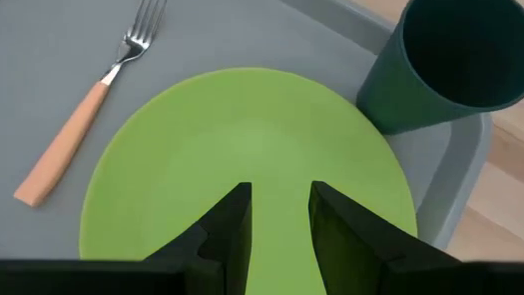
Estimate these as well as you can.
fingertip-to-plate seen at (257,149) distance ... 15 centimetres
